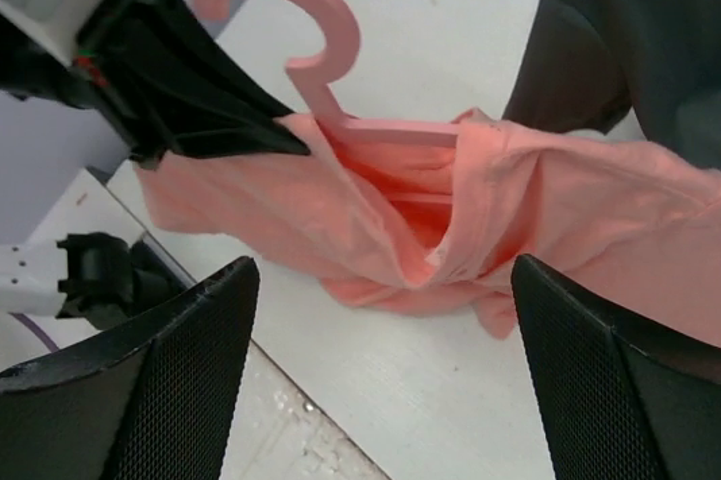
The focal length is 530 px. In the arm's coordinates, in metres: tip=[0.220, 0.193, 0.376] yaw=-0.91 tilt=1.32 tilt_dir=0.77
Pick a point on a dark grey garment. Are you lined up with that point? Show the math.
Dark grey garment: at (673, 7)
Going straight down, the gripper lands at: (559, 367)
Offset right in the image ≈ 0.122 m
Offset up in the image ≈ 0.207 m
Image right, in the arm's axes = (cos(yaw), sin(yaw)) = (cos(-0.91), sin(-0.91)) = (0.614, -0.790)
Image up, in the arm's axes = (-sin(yaw), cos(yaw)) = (0.790, 0.614)
Move = offset right × image right + offset up × image up = 0.122 × (0.614, -0.790) + 0.207 × (0.790, 0.614) = (0.238, 0.031) m
Goal = tip + move = (0.220, 0.193) + (0.238, 0.031) = (0.458, 0.224) m
Length of the move = √(0.238² + 0.031²) = 0.240 m
Lined up (within 0.02 m)? 0.240 ≥ 0.02, so no
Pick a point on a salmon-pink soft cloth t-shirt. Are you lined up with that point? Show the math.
Salmon-pink soft cloth t-shirt: at (643, 227)
Going straight down, the gripper lands at: (559, 367)
Offset right in the image ≈ 0.077 m
Offset up in the image ≈ 0.060 m
Image right, in the arm's axes = (cos(yaw), sin(yaw)) = (cos(-0.91), sin(-0.91)) = (0.614, -0.790)
Image up, in the arm's axes = (-sin(yaw), cos(yaw)) = (0.790, 0.614)
Move = offset right × image right + offset up × image up = 0.077 × (0.614, -0.790) + 0.060 × (0.790, 0.614) = (0.095, -0.024) m
Goal = tip + move = (0.220, 0.193) + (0.095, -0.024) = (0.315, 0.169) m
Length of the move = √(0.095² + (-0.024)²) = 0.098 m
Lined up (within 0.02 m)? 0.098 ≥ 0.02, so no
